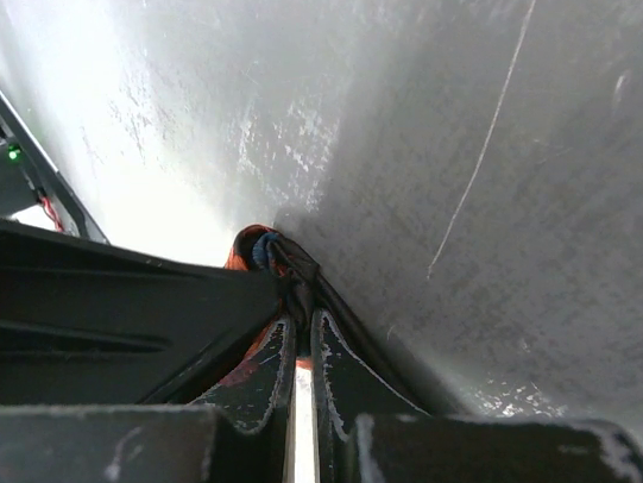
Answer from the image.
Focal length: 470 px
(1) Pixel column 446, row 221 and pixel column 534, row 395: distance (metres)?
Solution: 0.042 m
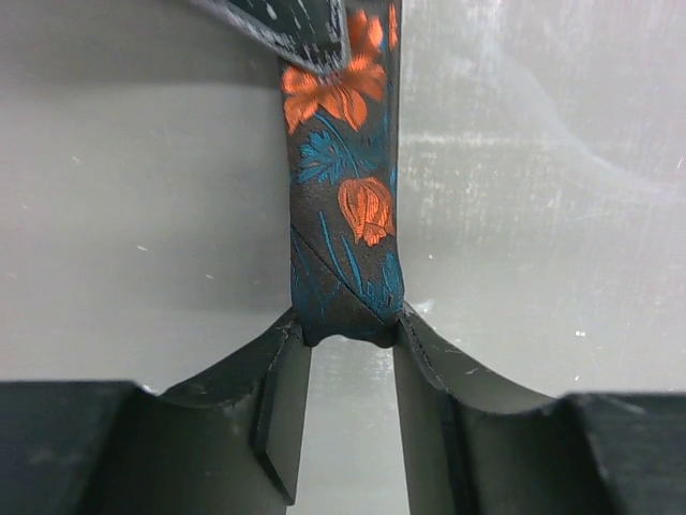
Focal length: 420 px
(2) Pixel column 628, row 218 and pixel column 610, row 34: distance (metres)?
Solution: 0.066 m
